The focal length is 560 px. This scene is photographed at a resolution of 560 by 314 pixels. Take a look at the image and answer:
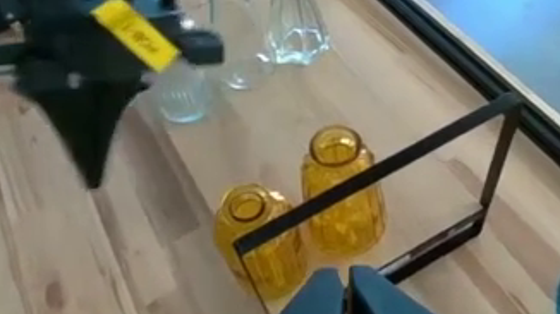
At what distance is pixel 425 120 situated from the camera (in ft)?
1.89

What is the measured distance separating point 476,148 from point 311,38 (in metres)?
0.20

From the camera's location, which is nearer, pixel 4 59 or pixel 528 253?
pixel 4 59

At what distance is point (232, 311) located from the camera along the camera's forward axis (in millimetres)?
484

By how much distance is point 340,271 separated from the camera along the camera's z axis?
0.44 metres

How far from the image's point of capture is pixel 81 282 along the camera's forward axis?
0.53 m

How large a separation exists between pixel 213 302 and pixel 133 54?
0.27 meters

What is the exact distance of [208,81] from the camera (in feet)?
1.82

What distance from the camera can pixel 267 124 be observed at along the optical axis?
1.809ft

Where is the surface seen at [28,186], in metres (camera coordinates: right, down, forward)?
(-0.275, 0.032, 0.610)

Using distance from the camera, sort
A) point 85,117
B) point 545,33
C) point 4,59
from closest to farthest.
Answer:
1. point 4,59
2. point 85,117
3. point 545,33

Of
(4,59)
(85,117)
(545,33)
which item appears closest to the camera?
(4,59)

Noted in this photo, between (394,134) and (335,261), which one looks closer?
(335,261)

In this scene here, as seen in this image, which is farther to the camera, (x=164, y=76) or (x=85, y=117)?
(x=164, y=76)

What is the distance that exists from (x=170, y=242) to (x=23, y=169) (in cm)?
21.5

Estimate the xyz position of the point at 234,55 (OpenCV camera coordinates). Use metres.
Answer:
(-0.047, -0.104, 0.585)

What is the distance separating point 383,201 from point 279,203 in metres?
0.13

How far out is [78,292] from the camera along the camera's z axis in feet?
1.71

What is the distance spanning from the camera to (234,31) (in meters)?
0.56

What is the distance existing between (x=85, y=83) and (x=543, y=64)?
170.7cm

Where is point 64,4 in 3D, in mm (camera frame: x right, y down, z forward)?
(-114, -80, 301)

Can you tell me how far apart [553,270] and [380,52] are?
30.7cm

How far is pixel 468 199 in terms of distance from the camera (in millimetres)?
466
